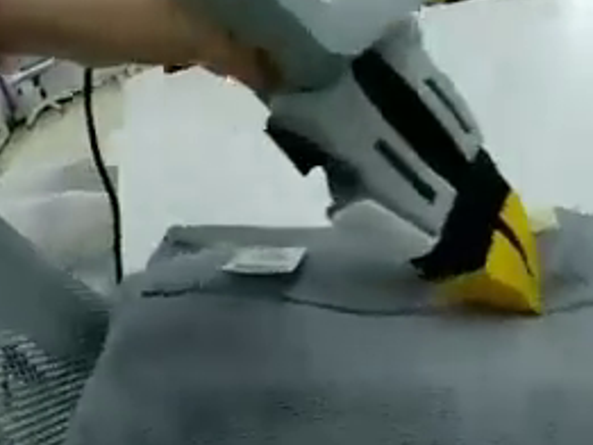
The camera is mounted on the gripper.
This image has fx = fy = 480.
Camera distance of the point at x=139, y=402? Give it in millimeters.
167mm
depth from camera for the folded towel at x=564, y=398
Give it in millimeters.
136mm
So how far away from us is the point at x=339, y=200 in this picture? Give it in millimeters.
154mm
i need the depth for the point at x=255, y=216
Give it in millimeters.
296mm
